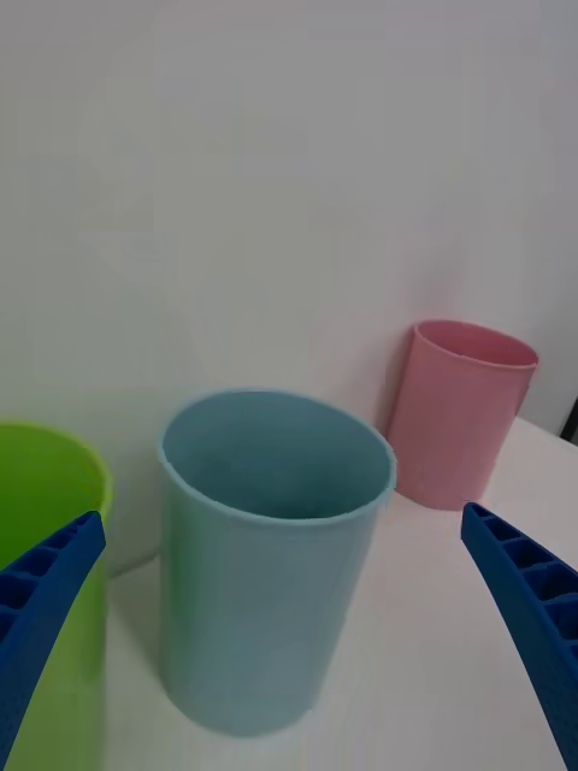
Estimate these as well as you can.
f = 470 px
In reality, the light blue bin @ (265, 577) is fourteen centimetres wide.
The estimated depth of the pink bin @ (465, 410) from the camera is fifty-eight centimetres.
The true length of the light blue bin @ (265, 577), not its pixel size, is twenty-seven centimetres.
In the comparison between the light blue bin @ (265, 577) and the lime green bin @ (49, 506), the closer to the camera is the light blue bin.
